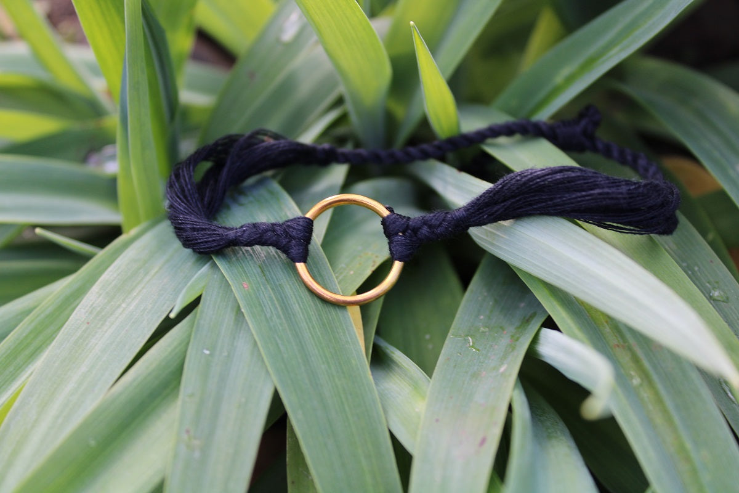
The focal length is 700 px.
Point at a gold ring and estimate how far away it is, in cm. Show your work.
Location: (342, 297)
Edge pixels: (345, 193), (351, 304)
Span in pixels = √((351 - 345)² + (304 - 193)²) = 111 px
Actual span ≈ 2.4 cm
Distance from the camera = focal length × actual span / span in pixels = 700 × 2.4 / 111 = 15.1 cm
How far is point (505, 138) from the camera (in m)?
0.18
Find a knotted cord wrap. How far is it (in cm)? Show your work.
Location: (428, 228)
Edge pixels: (170, 195), (669, 183)
Span in pixels = √((669 - 170)² + (195 - 183)²) = 499 px
Actual span ≈ 10.8 cm
Distance from the camera = focal length × actual span / span in pixels = 700 × 10.8 / 499 = 15.2 cm
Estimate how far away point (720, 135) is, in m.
0.18
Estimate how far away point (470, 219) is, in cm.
14.8
